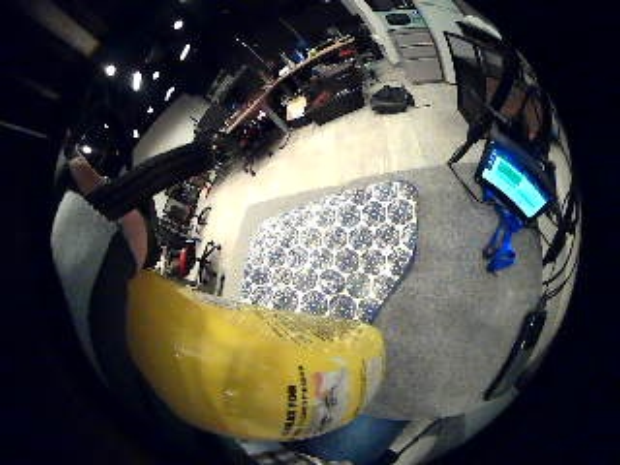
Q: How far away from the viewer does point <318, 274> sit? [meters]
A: 0.213 m
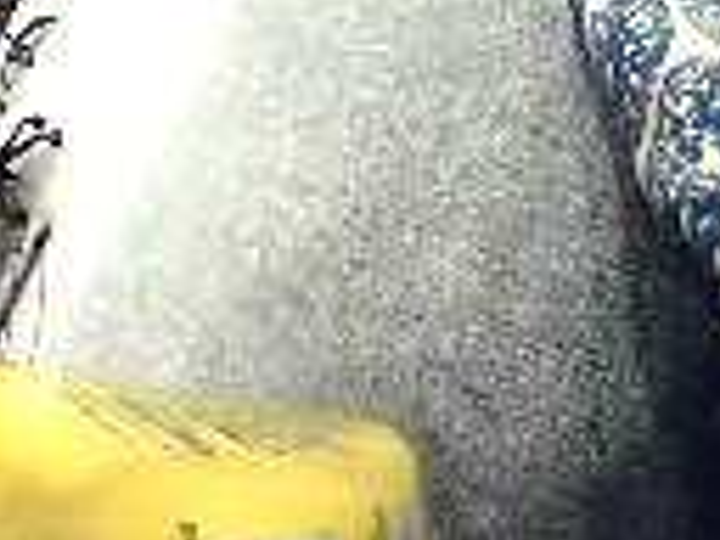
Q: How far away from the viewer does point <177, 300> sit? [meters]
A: 0.146 m
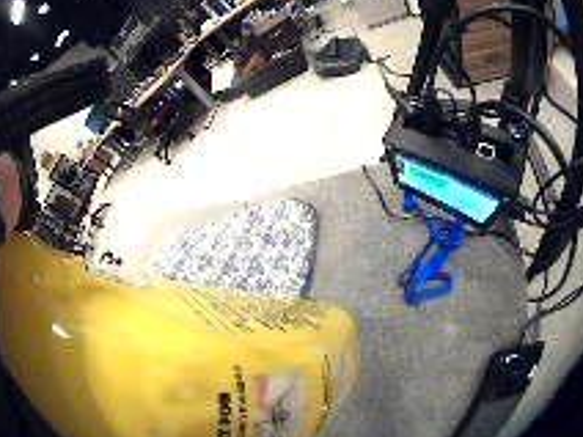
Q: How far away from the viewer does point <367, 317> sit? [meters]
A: 0.226 m
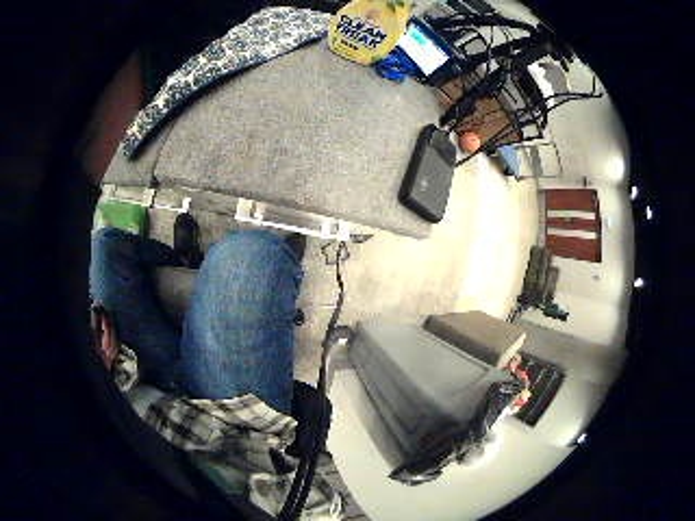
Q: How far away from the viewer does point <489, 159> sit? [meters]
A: 1.111 m
